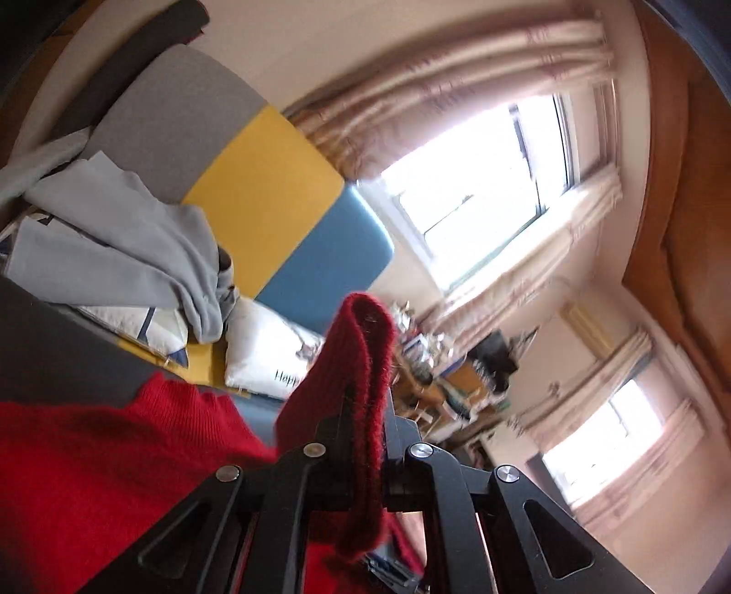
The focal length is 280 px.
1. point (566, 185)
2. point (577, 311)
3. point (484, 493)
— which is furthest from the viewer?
point (577, 311)

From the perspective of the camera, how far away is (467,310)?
1.65 meters

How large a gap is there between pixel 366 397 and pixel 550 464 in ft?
11.20

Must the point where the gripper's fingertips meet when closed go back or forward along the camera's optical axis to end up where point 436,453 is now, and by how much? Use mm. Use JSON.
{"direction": "back", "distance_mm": 56}

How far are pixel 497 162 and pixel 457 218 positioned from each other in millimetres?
401

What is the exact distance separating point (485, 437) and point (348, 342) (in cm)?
308.5

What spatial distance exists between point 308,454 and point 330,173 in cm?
82.3

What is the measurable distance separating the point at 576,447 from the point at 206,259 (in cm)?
355.4

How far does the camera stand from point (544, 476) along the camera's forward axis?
7.030 feet

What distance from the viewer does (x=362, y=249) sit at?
96.6cm

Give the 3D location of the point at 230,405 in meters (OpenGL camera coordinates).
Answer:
(-0.176, -0.113, -0.326)

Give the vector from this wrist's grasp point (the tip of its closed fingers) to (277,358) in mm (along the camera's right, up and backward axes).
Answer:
(-223, -67, -557)

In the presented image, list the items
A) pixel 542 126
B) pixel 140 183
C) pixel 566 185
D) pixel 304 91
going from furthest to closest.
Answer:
pixel 566 185 > pixel 542 126 > pixel 304 91 > pixel 140 183

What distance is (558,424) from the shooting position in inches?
94.26

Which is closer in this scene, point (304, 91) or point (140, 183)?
point (140, 183)

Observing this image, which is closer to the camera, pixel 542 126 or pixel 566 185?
pixel 542 126

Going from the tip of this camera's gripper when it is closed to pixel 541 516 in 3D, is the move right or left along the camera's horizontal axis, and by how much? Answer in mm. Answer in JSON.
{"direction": "right", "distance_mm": 45}

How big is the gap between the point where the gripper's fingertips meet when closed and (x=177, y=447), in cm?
23.4

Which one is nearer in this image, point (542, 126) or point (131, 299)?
point (131, 299)

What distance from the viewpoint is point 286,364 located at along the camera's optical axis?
0.71m

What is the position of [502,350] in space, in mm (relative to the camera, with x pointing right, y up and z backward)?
(1319, -309, -2446)

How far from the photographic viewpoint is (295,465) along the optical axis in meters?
0.07

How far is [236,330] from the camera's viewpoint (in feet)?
2.21

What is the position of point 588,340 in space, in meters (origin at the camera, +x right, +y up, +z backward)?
(2.578, -0.256, -2.470)

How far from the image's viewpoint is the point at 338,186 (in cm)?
78.5

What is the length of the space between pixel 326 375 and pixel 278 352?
61.7 cm

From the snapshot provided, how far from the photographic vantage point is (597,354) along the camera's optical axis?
2.38 metres
